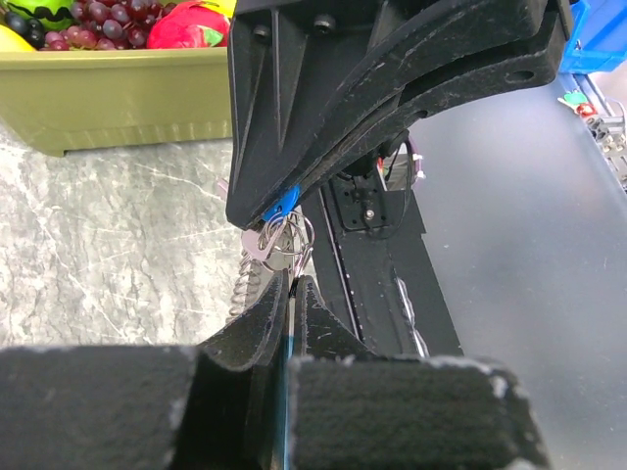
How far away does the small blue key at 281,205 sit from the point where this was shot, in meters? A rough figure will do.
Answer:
0.15
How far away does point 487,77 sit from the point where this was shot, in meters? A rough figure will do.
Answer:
0.11
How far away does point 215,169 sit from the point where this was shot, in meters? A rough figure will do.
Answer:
0.49
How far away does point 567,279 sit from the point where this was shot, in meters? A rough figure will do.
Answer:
0.53
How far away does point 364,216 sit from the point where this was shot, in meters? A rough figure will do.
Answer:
0.49
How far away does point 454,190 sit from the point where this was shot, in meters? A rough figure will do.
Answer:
0.55
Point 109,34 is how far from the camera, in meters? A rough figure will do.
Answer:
0.44
